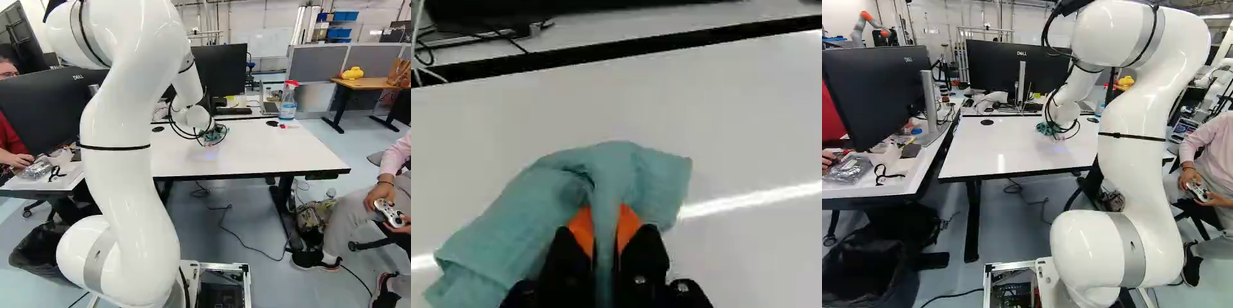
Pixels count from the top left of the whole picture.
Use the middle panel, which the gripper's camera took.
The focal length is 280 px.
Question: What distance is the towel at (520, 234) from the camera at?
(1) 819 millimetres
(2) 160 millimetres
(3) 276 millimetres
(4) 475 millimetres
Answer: 2

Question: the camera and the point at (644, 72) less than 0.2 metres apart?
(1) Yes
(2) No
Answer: 2

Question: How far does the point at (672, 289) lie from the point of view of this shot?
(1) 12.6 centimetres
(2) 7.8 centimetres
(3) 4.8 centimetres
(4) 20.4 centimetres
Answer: 1

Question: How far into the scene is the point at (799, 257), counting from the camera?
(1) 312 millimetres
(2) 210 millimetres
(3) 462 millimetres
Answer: 2

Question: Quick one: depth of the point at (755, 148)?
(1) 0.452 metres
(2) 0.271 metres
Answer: 2

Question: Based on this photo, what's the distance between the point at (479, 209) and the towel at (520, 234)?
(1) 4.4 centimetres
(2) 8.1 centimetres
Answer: 2

